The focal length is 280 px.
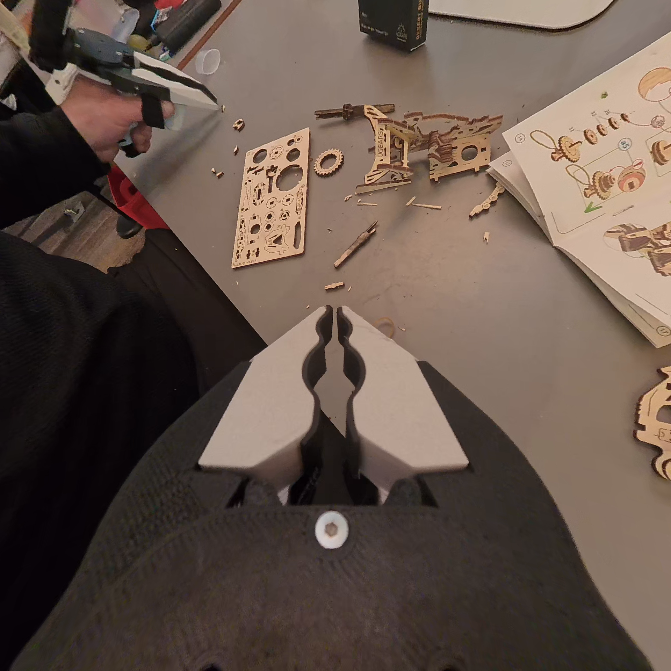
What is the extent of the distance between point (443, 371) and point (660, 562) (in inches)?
5.43

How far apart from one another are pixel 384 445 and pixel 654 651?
0.199 meters

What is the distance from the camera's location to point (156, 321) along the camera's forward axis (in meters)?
0.312

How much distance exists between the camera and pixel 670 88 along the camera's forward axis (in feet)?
0.590

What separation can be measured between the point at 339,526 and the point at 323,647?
16mm

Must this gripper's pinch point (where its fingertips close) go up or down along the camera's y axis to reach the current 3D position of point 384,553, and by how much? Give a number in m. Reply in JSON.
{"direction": "down", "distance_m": 0.051}

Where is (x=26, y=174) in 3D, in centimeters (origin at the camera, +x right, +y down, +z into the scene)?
(-41.2, -21.5, 37.5)

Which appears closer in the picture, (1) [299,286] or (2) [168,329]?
(1) [299,286]

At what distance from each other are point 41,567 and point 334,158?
0.414m

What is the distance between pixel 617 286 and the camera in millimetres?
171

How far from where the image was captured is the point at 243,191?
34.3cm

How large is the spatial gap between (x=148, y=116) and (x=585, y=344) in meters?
0.549

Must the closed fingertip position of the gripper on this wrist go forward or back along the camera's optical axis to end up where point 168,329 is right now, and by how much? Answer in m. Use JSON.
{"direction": "forward", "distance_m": 0.166}

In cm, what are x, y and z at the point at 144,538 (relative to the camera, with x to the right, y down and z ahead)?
(-3.5, 3.7, 5.1)

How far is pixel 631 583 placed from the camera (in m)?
0.144

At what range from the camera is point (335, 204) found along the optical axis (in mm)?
291

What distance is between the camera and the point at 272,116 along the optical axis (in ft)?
1.230

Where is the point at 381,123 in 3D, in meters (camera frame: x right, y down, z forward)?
(0.035, -0.164, 0.217)

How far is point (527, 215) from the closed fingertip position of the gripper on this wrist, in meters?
0.179

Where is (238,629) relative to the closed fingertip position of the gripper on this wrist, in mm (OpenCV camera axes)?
(-14, 56, -113)

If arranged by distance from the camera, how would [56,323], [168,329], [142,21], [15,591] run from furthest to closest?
[142,21] > [168,329] > [56,323] > [15,591]

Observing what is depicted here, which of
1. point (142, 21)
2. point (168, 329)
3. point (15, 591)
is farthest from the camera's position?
point (142, 21)

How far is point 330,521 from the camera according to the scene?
52mm

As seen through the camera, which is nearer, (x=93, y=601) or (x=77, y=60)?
(x=93, y=601)

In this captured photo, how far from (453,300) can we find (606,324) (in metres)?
0.092

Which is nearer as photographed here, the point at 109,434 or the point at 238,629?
the point at 238,629

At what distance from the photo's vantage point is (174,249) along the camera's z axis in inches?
15.34
